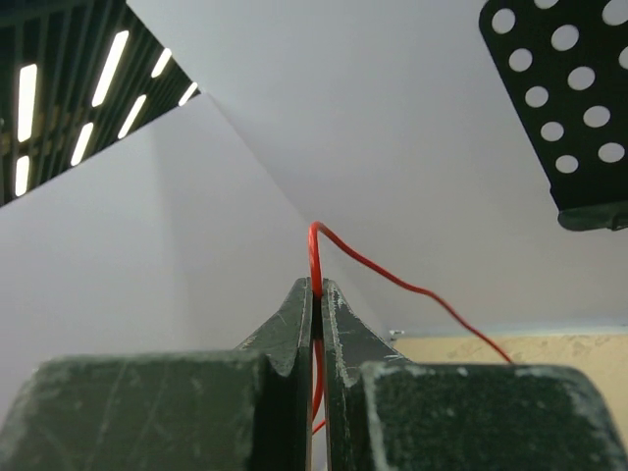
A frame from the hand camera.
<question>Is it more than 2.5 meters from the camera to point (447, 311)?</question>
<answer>no</answer>
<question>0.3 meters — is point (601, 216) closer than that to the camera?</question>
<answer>no</answer>
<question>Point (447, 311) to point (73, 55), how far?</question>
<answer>around 2.814 meters</answer>
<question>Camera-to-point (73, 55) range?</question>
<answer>around 2.491 meters</answer>
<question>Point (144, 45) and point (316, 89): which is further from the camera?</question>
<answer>point (144, 45)</answer>
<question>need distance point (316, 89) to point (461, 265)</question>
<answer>around 0.534 meters</answer>
